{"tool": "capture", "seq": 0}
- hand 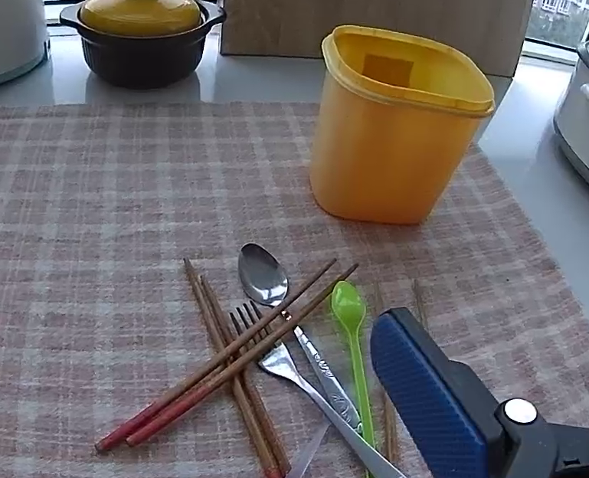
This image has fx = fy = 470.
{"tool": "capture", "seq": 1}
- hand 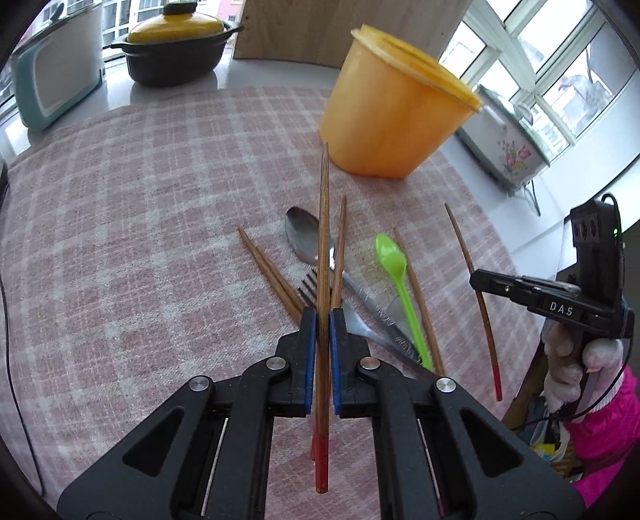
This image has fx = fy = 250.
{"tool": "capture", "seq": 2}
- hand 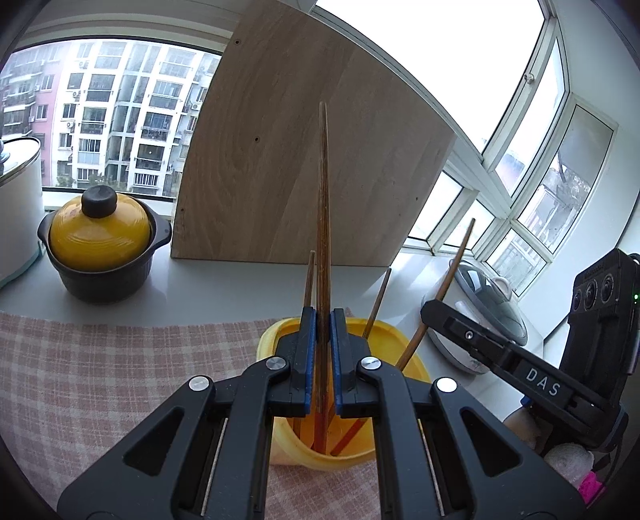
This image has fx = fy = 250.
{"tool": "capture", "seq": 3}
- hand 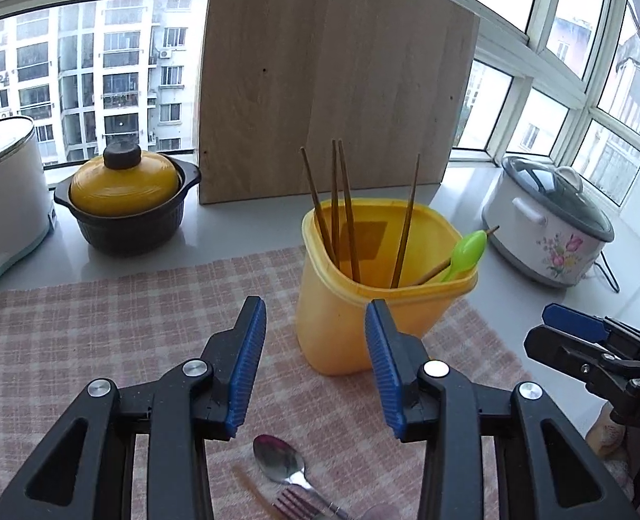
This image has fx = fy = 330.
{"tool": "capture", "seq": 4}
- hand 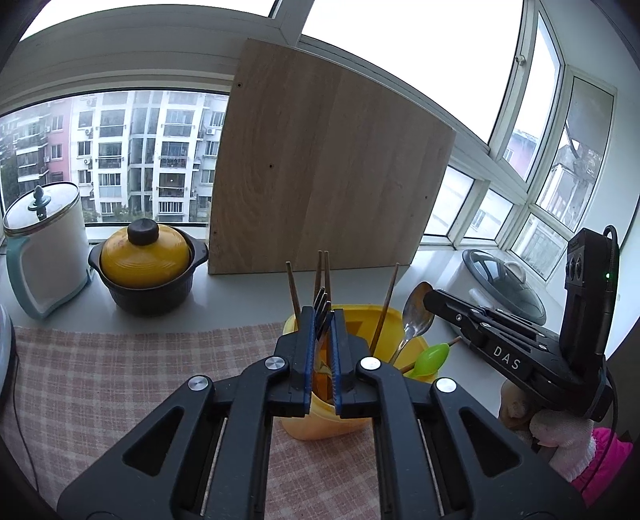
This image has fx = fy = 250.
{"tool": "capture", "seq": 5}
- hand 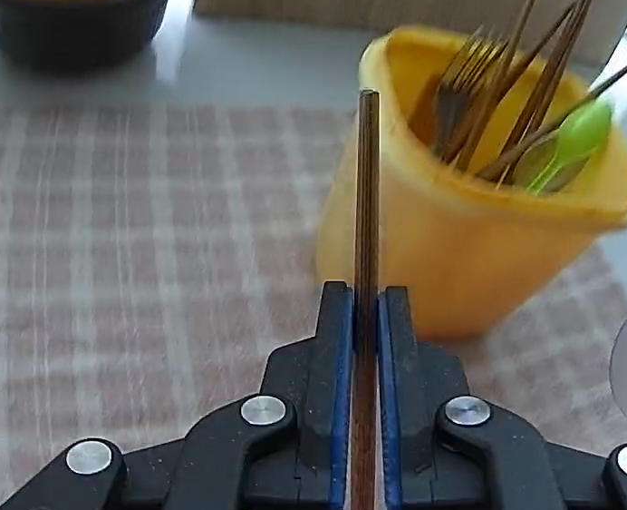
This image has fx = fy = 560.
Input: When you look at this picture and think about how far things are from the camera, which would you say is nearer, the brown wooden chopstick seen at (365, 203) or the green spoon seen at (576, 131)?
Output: the brown wooden chopstick
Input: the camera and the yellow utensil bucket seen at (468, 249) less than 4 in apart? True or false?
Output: false
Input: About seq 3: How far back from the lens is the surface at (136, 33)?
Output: 14.0 in
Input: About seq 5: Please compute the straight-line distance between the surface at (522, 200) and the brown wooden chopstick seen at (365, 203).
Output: 4.1 in
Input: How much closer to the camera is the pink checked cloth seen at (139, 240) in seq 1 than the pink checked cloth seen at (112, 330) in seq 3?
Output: 5.3 in
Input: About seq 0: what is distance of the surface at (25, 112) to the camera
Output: 17.2 in
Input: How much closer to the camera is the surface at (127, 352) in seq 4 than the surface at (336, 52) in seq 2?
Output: 1.7 in
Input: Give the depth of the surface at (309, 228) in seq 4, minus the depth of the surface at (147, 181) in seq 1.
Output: 12.1 in
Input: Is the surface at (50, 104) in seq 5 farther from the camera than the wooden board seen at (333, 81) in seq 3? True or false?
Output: false
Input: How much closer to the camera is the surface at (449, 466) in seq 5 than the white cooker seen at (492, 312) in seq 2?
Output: 12.7 in
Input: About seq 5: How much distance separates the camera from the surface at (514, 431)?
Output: 3.0 in
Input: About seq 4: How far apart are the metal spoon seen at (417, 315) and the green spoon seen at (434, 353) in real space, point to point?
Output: 1.8 in
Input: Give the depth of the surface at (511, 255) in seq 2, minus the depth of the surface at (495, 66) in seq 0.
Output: 22.6 in
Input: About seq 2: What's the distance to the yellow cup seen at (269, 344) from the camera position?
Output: 6.0 in
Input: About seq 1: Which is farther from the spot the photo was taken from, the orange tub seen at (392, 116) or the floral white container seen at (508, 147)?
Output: the floral white container
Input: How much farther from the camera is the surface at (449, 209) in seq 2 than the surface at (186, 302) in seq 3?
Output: 22.7 in
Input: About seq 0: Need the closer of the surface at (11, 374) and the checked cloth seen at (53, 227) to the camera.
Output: the surface at (11, 374)
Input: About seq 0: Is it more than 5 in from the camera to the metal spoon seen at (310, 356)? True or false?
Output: true
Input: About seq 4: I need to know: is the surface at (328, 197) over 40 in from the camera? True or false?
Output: false
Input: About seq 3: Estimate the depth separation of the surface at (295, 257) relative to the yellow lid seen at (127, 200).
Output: 4.6 in
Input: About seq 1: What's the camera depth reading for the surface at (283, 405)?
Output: 2.5 in
